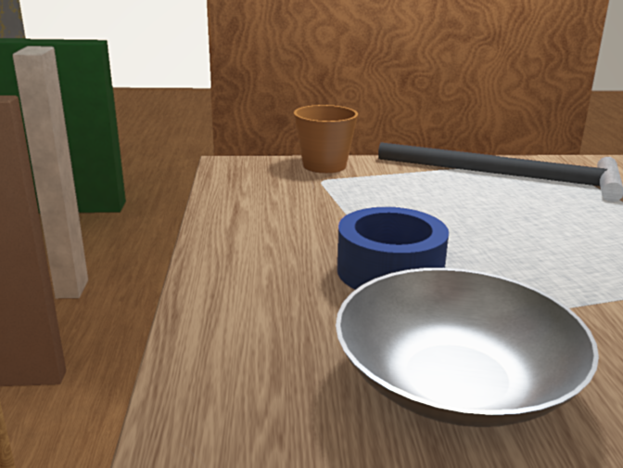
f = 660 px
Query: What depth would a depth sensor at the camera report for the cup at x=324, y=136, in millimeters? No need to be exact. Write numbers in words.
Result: eight hundred eighty-four millimetres
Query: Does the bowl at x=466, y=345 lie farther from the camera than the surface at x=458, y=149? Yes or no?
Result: no
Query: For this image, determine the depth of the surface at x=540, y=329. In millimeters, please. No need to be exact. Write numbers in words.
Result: five hundred twenty millimetres
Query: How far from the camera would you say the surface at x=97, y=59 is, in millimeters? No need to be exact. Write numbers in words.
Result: two thousand six hundred seventy-two millimetres
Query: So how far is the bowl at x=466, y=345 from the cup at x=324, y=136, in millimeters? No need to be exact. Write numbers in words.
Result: four hundred twenty-eight millimetres
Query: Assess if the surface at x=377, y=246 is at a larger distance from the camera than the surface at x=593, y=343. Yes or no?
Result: yes
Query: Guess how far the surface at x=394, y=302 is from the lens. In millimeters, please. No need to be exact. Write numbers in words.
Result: five hundred fifty-one millimetres
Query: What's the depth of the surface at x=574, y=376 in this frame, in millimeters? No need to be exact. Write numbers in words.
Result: four hundred fifty-nine millimetres
